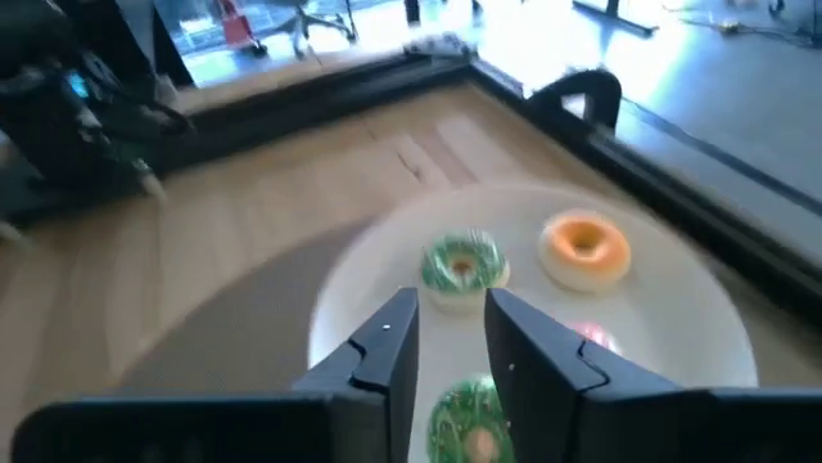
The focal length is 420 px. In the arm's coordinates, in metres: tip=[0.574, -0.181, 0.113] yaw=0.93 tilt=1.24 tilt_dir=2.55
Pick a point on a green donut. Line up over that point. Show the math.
Green donut: pixel (469, 425)
Spot straight below the gripper: (472, 418)
Offset right in the picture ≈ -0.002 m
Offset up in the picture ≈ -0.001 m
Picture right, in the arm's axes = (cos(yaw), sin(yaw)) = (cos(0.93), sin(0.93)) = (0.598, 0.802)
Picture up, in the arm's axes = (-sin(yaw), cos(yaw)) = (-0.802, 0.598)
Move = offset right · picture right + offset up · picture up = -0.002 · (0.598, 0.802) + (-0.001) · (-0.802, 0.598) = (0.000, -0.002) m
New position = tip + move = (0.574, -0.181) + (0.000, -0.002) = (0.574, -0.183) m
Distance to move = √(0.000² + (-0.002)²) = 0.002 m
Lined up before moving (within 0.02 m)? 0.002 < 0.02, so yes
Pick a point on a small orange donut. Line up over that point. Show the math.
Small orange donut: pixel (585, 247)
Spot straight below the gripper: (472, 418)
Offset right in the picture ≈ 0.069 m
Offset up in the picture ≈ 0.094 m
Picture right, in the arm's axes = (cos(yaw), sin(yaw)) = (cos(0.93), sin(0.93)) = (0.598, 0.802)
Picture up, in the arm's axes = (-sin(yaw), cos(yaw)) = (-0.802, 0.598)
Move = offset right · picture right + offset up · picture up = 0.069 · (0.598, 0.802) + 0.094 · (-0.802, 0.598) = (-0.034, 0.112) m
New position = tip + move = (0.574, -0.181) + (-0.034, 0.112) = (0.540, -0.069) m
Distance to move = √((-0.034)² + 0.112²) = 0.117 m
Lined up before moving (within 0.02 m)? 0.117 ≥ 0.02, so no
